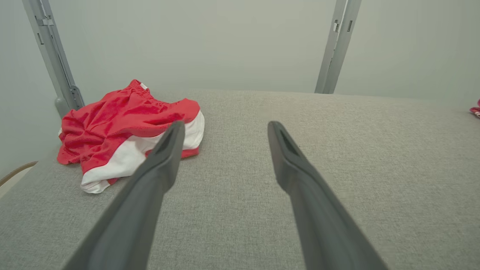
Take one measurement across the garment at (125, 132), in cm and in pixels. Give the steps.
Actual size ≈ 22.3 cm
Endpoints: (57, 159), (198, 104)
Size in the image = √((198 - 57)² + (159 - 104)²) = 151 px
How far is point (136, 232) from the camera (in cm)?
6.0
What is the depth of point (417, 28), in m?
0.65
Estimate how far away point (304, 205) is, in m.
0.07
